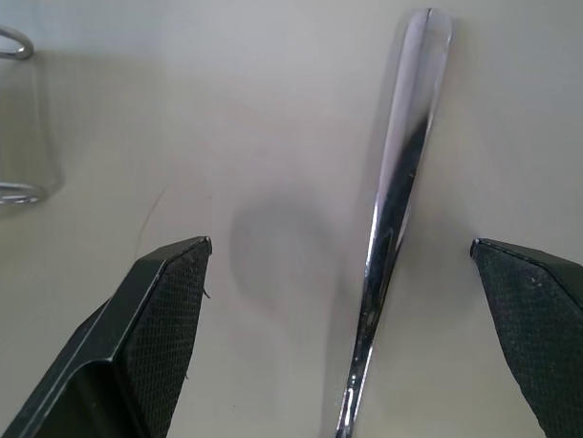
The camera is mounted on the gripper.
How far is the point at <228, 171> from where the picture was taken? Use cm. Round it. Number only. 11
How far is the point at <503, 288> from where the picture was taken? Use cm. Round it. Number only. 9
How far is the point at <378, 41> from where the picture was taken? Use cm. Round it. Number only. 10
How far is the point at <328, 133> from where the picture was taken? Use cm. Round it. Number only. 11
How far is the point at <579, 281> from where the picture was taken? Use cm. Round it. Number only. 7
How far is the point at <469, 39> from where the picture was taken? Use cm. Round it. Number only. 10
